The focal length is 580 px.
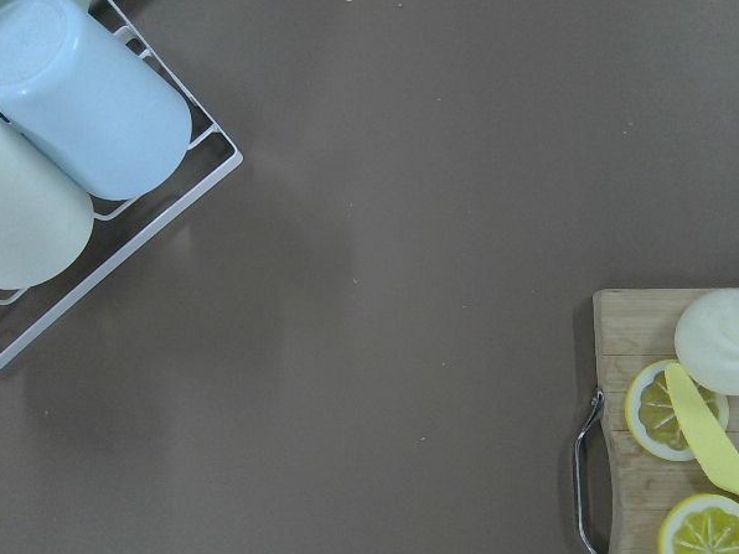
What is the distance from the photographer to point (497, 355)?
365 millimetres

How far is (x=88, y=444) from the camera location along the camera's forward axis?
1.218ft

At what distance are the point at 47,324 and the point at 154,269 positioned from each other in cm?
8.1

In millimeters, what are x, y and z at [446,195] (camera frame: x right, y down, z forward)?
(51, -54, 384)

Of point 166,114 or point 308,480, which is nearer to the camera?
point 166,114

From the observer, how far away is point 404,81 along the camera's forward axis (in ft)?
1.310

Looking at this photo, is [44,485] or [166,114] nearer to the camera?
[166,114]

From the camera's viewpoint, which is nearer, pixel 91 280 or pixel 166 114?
pixel 166 114

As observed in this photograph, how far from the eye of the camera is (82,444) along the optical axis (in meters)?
0.372

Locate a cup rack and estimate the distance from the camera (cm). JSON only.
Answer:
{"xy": [170, 216], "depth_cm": 39.1}

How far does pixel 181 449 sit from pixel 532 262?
255 mm

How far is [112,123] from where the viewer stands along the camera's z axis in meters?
0.273

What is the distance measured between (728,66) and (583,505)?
30.2 cm

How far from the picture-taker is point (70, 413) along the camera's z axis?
0.376 meters

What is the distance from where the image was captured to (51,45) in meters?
0.245

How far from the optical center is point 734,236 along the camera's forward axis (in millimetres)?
368

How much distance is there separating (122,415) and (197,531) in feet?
0.290

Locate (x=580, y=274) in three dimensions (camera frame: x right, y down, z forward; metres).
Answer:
(0.135, -0.002, 0.370)
